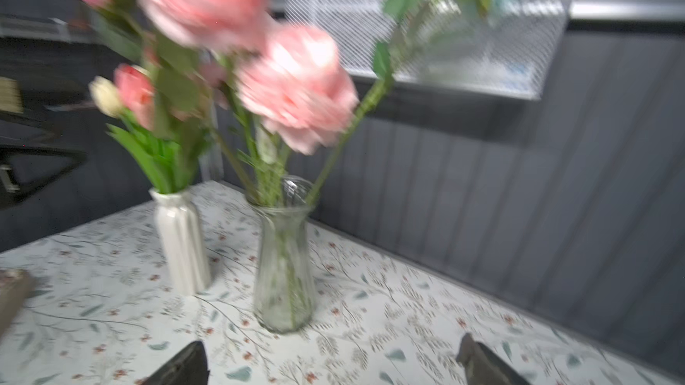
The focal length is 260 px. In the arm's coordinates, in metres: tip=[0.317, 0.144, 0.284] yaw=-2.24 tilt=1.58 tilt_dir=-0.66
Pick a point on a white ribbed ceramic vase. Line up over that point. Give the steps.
White ribbed ceramic vase: pixel (177, 214)
Going straight down, the gripper lands: below the image
Gap right in the image ≈ -0.232 m
Gap up in the image ≈ 0.274 m
Image right, in the arm's axes = (cos(yaw), sin(yaw)) = (cos(-2.24), sin(-2.24)) = (-0.620, -0.784)
Image up, in the arm's axes = (-sin(yaw), cos(yaw)) = (0.784, -0.620)
Move = gap right × image right + gap up × image up = -0.232 × (-0.620, -0.784) + 0.274 × (0.784, -0.620) = (0.359, 0.012) m
Goal = tip + move = (0.317, 0.144) + (0.359, 0.012) = (0.676, 0.156) m
Distance to move = √(0.359² + 0.012²) = 0.359 m
Already lined up (within 0.02 m)? 0.359 ≥ 0.02, so no
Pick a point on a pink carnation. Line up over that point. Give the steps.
Pink carnation: pixel (298, 88)
Going straight down, the gripper lands: below the image
Gap right in the image ≈ -0.036 m
Gap up in the image ≈ 0.110 m
Image right, in the arm's axes = (cos(yaw), sin(yaw)) = (cos(-2.24), sin(-2.24)) = (-0.620, -0.784)
Image up, in the arm's axes = (-sin(yaw), cos(yaw)) = (0.784, -0.620)
Move = gap right × image right + gap up × image up = -0.036 × (-0.620, -0.784) + 0.110 × (0.784, -0.620) = (0.109, -0.040) m
Goal = tip + move = (0.317, 0.144) + (0.109, -0.040) = (0.426, 0.104) m
Distance to move = √(0.109² + (-0.040)²) = 0.116 m
Already lined up (within 0.02 m)? 0.116 ≥ 0.02, so no
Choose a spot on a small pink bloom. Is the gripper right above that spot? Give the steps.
Small pink bloom: pixel (135, 86)
Going straight down, the gripper lands: below the image
Gap right in the image ≈ -0.237 m
Gap up in the image ≈ 0.248 m
Image right, in the arm's axes = (cos(yaw), sin(yaw)) = (cos(-2.24), sin(-2.24)) = (-0.620, -0.784)
Image up, in the arm's axes = (-sin(yaw), cos(yaw)) = (0.784, -0.620)
Move = gap right × image right + gap up × image up = -0.237 × (-0.620, -0.784) + 0.248 × (0.784, -0.620) = (0.341, 0.032) m
Goal = tip + move = (0.317, 0.144) + (0.341, 0.032) = (0.658, 0.176) m
Distance to move = √(0.341² + 0.032²) = 0.342 m
Lined up (within 0.02 m)? 0.342 ≥ 0.02, so no
